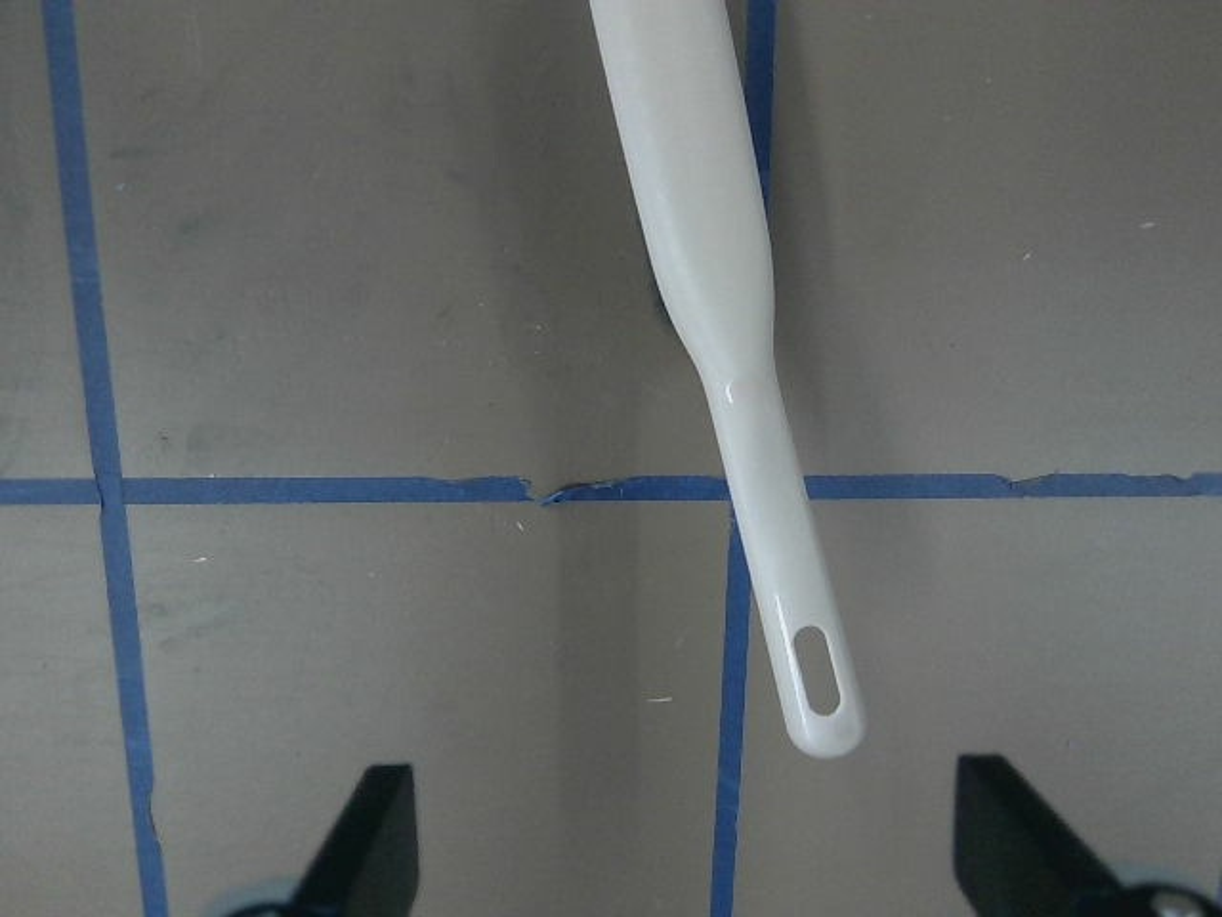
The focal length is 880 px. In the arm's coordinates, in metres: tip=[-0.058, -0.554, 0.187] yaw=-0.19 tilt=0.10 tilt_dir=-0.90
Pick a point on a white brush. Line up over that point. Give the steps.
White brush: pixel (669, 48)
Going straight down, the gripper lands at: (611, 533)
Error right in the image: about 0.015 m
Error up in the image: about 0.162 m
Image right, in the arm's axes = (cos(yaw), sin(yaw)) = (cos(-0.19), sin(-0.19)) = (0.982, -0.189)
Image up, in the arm's axes = (-sin(yaw), cos(yaw)) = (0.189, 0.982)
Move = error right * image right + error up * image up = 0.015 * (0.982, -0.189) + 0.162 * (0.189, 0.982) = (0.045, 0.156) m
Goal = tip + move = (-0.058, -0.554) + (0.045, 0.156) = (-0.013, -0.398) m
Distance to move = sqrt(0.045^2 + 0.156^2) = 0.162 m
Lined up to begin with (within 0.02 m)? 0.162 >= 0.02, so no
